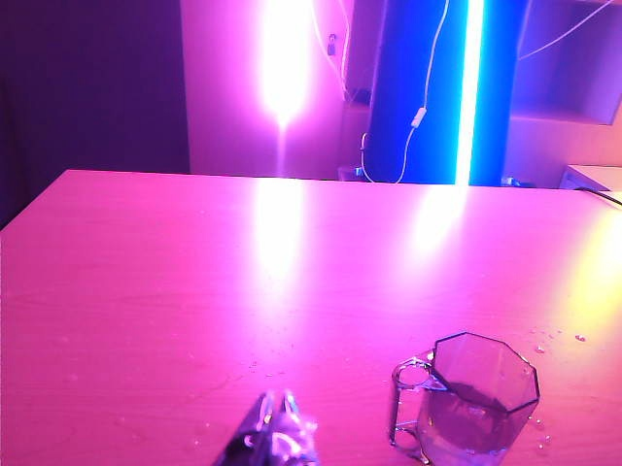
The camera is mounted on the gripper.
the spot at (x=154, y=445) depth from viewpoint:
37 centimetres
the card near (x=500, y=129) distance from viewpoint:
No card in this image
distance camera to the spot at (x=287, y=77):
137 centimetres
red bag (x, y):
Not in view
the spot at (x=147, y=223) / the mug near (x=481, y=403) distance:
56 centimetres
